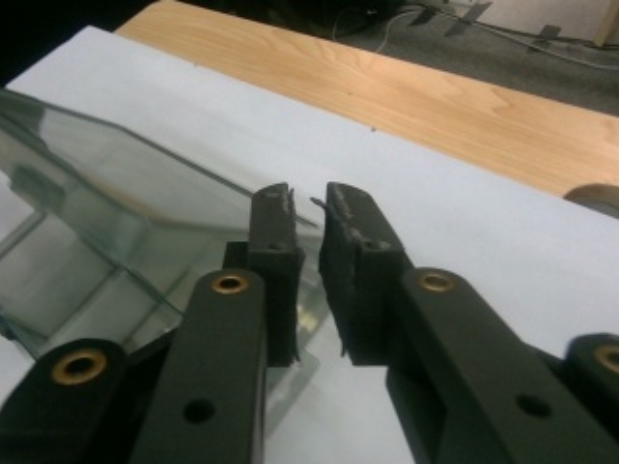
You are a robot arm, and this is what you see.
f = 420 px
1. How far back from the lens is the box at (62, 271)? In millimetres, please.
246 mm
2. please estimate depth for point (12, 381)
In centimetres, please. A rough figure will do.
25 cm
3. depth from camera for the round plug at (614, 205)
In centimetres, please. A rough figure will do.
27 cm
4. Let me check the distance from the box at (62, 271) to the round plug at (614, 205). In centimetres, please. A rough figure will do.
34 cm
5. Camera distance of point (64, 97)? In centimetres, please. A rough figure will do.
41 cm
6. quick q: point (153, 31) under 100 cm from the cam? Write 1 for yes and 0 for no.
1
